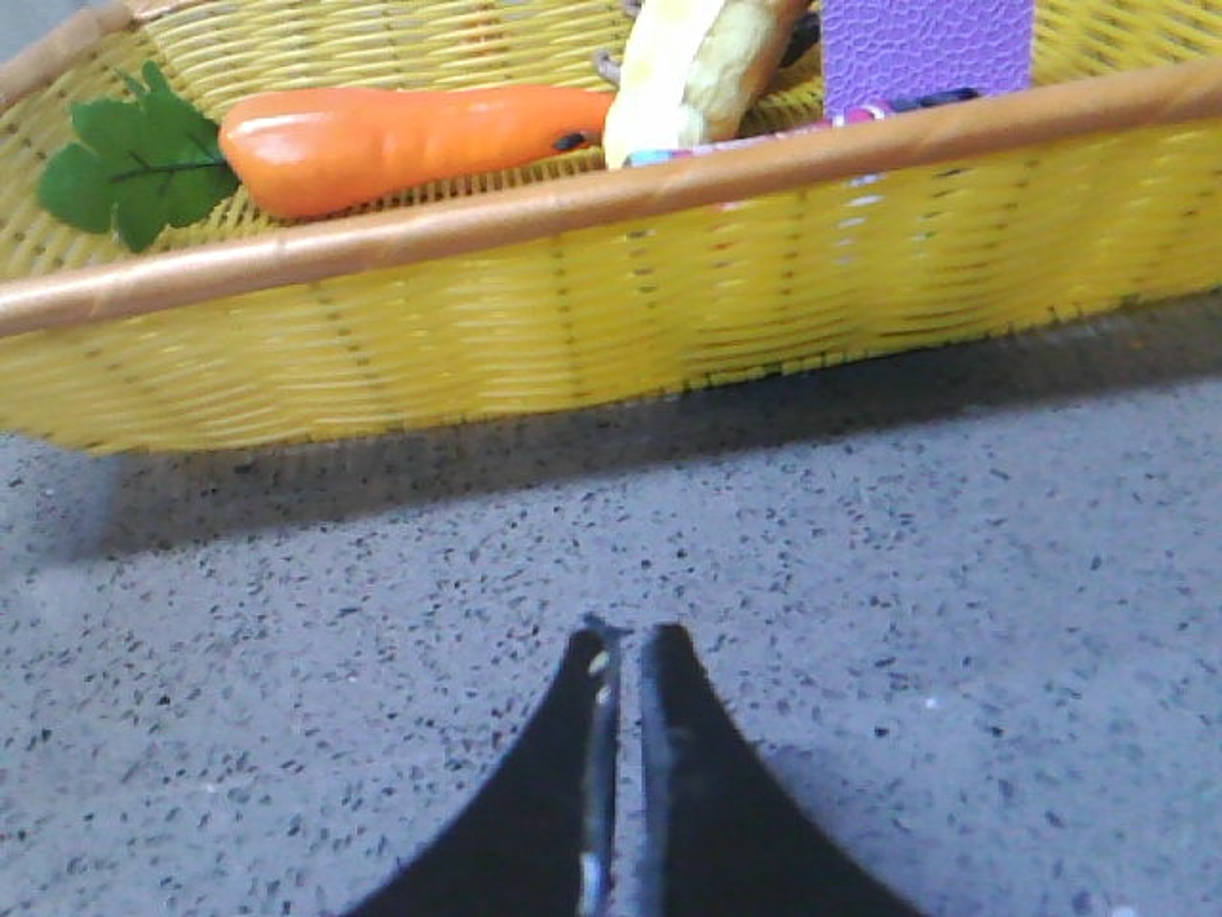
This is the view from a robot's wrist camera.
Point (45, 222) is 1.4 in above the counter.
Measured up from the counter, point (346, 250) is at 2.7 in.
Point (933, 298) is 1.1 in above the counter.
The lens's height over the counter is 5.4 in.
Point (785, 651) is 0.0 in above the counter.
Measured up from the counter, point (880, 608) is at 0.0 in.
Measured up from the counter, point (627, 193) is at 2.8 in.
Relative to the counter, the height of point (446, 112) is 1.3 in.
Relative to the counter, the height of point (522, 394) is 0.6 in.
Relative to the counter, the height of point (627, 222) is 2.5 in.
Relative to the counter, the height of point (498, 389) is 0.7 in.
